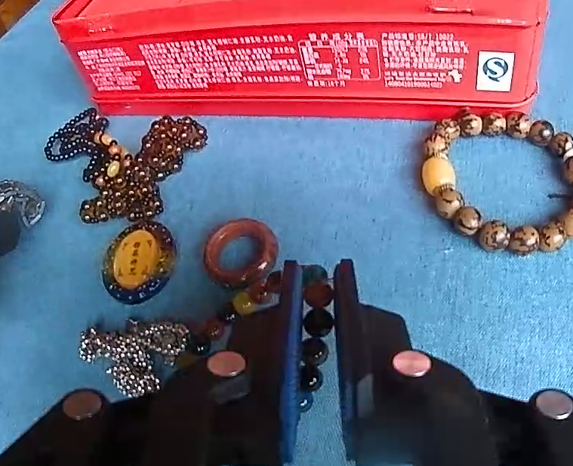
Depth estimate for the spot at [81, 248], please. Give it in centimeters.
20.4 cm
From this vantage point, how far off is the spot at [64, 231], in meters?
0.213 m
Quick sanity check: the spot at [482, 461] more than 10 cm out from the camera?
nope
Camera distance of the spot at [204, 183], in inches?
8.3 in
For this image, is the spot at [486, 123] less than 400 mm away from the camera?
yep
